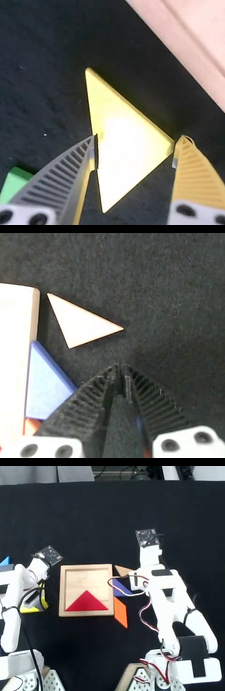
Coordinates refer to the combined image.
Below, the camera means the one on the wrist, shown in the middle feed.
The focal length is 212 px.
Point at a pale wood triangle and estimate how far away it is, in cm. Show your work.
Pixel: (81, 322)
Edge pixels: (67, 347), (85, 310)
Size in the image = √((85 - 67)² + (347 - 310)²) = 41 px
True size ≈ 2.6 cm
Distance = focal length × true size / size in the image = 212 × 2.6 / 41 = 13.4 cm
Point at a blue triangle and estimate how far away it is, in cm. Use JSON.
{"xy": [45, 383], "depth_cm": 13.2}
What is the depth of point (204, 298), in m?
0.134
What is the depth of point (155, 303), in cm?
13.5
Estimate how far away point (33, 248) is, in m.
0.133
